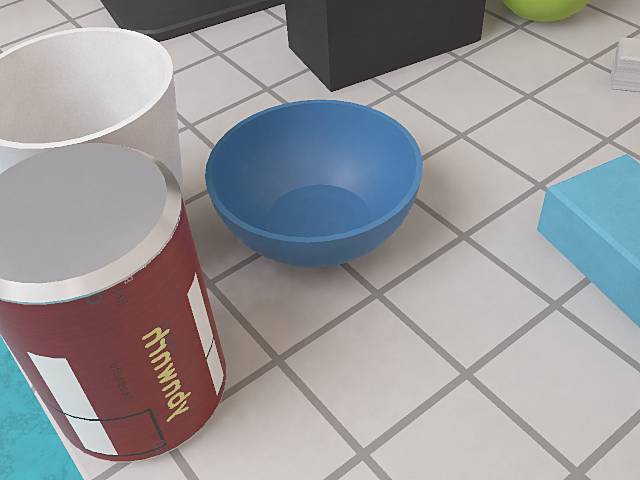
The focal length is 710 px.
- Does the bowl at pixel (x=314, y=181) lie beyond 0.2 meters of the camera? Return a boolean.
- true
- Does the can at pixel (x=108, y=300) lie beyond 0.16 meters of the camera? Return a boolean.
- true
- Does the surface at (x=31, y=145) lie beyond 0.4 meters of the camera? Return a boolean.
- false
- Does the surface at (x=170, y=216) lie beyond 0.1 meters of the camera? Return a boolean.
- true
